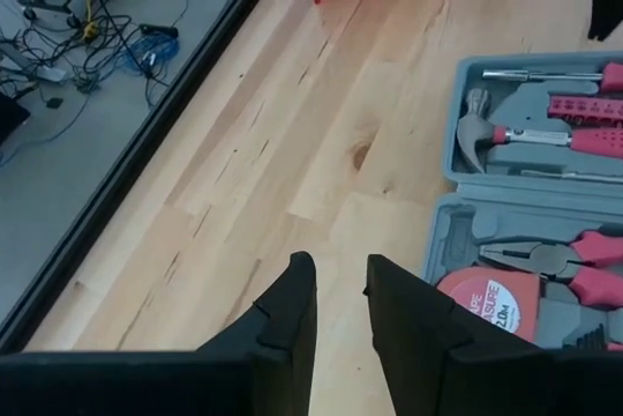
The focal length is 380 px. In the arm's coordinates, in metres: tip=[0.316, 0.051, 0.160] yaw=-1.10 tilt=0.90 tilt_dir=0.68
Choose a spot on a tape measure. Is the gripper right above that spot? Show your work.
Tape measure: at (493, 305)
Going straight down, the gripper lands at: (388, 361)
Error right in the image ~ 0.064 m
Error up in the image ~ 0.022 m
Image right, in the arm's axes = (cos(yaw), sin(yaw)) = (cos(-1.10), sin(-1.10)) = (0.454, -0.891)
Image up, in the arm's axes = (-sin(yaw), cos(yaw)) = (0.891, 0.454)
Move = error right * image right + error up * image up = 0.064 * (0.454, -0.891) + 0.022 * (0.891, 0.454) = (0.049, -0.047) m
New position = tip + move = (0.316, 0.051) + (0.049, -0.047) = (0.365, 0.004) m
Distance to move = sqrt(0.049**2 + (-0.047)**2) = 0.068 m
Lined up (within 0.02 m)? 0.068 >= 0.02, so no
